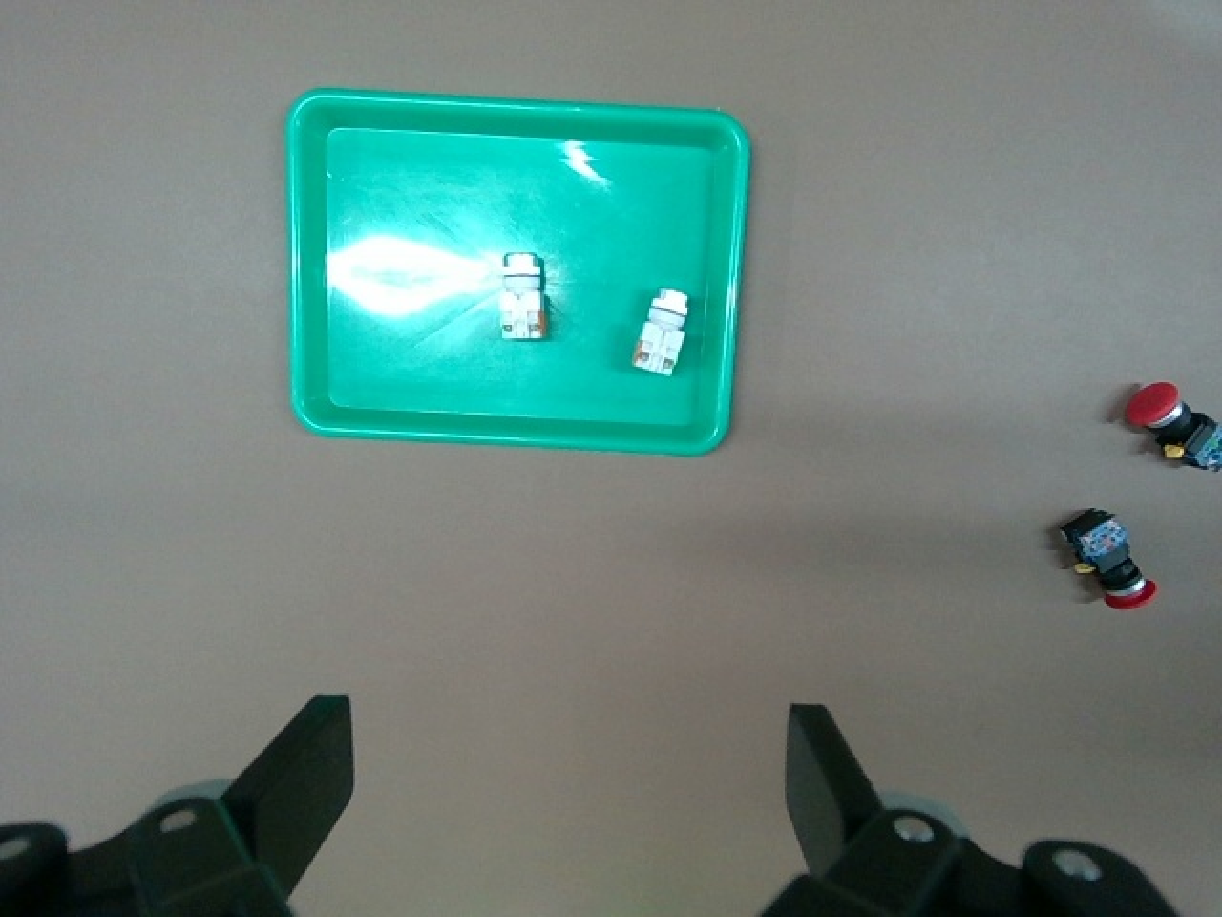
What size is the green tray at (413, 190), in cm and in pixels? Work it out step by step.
True size: about 33.6 cm
Edges: (291, 260), (737, 284)
Size in the image = sqrt((737 - 291)^2 + (284 - 260)^2) = 447 px
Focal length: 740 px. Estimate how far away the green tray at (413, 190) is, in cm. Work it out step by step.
Depth = focal length * true size / size in the image = 740 * 33.6 / 447 = 55.6 cm
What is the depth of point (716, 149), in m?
0.55
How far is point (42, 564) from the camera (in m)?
0.61
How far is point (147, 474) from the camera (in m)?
0.60
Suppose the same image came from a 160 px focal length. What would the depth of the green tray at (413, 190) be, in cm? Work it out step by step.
Depth = focal length * true size / size in the image = 160 * 33.6 / 447 = 12.0 cm
